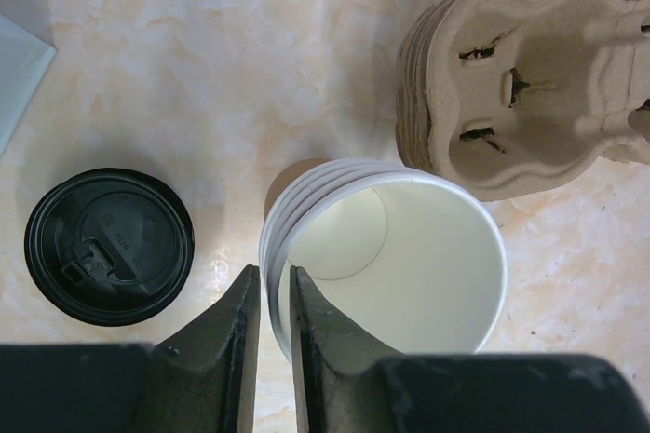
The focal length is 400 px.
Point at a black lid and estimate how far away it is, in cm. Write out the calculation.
Position in the image: (109, 230)
Edges: (25, 247), (193, 247)
Size in pixels = 193 - 25 = 168 px
Actual size: about 9.3 cm
Depth = focal length * actual size / size in pixels = 400 * 9.3 / 168 = 22.1 cm
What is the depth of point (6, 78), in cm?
20.3
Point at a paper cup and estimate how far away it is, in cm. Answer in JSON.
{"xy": [391, 237], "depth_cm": 19.9}
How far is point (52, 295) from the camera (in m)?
0.232
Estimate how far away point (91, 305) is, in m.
0.244
